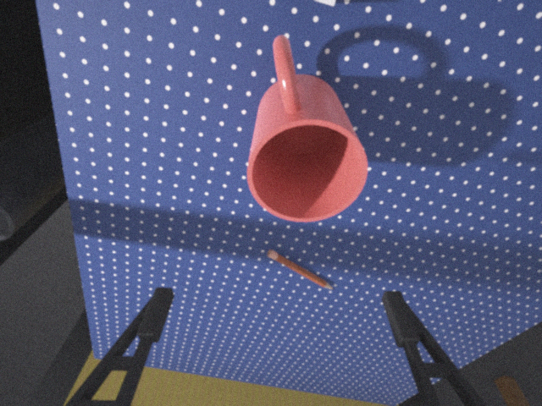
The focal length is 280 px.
shallower of the pencil at (298, 269) and the mug at (303, 154) - the mug
deeper object, the surface at (211, 231) vs the surface at (334, 131) - the surface at (211, 231)
farther object (the surface at (280, 285) | the surface at (526, 30)) - the surface at (280, 285)
farther from lens, the surface at (150, 176) or the surface at (181, 1) - the surface at (150, 176)
depth to the surface at (344, 194) - 0.198 m
range the mug at (303, 154) to the surface at (334, 131) - 0.035 m
